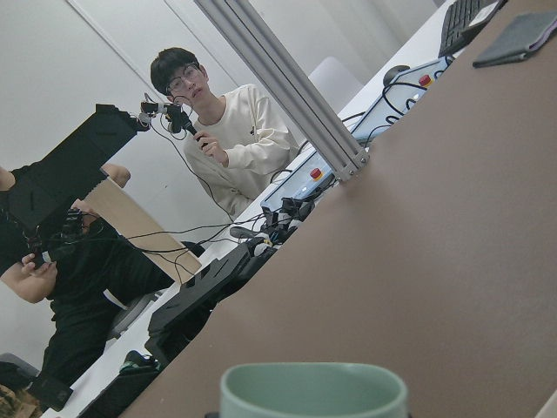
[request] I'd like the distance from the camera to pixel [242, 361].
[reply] 55.5 cm
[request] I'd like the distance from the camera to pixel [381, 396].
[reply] 16.6 cm
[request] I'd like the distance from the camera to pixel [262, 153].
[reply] 156.2 cm
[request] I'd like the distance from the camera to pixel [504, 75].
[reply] 64.4 cm
